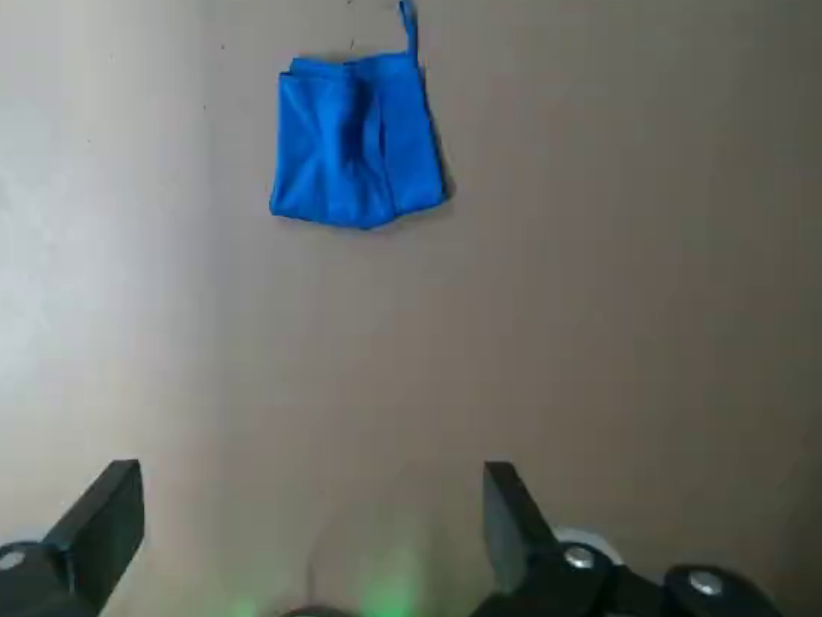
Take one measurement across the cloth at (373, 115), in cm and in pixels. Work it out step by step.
Real size ≈ 13.8 cm
Opposite edges: (279, 131), (427, 107)
Apparent size = √((427 − 279)² + (131 − 107)²) = 150 px
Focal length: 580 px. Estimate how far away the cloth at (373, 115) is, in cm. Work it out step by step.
Distance from the camera = focal length × real size ÷ apparent size = 580 × 13.8 ÷ 150 = 53.4 cm
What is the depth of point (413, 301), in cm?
58.1
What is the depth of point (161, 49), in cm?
52.0
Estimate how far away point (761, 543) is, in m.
0.654
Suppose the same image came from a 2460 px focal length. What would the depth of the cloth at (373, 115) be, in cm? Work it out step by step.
Distance from the camera = focal length × real size ÷ apparent size = 2460 × 13.8 ÷ 150 = 226.3 cm
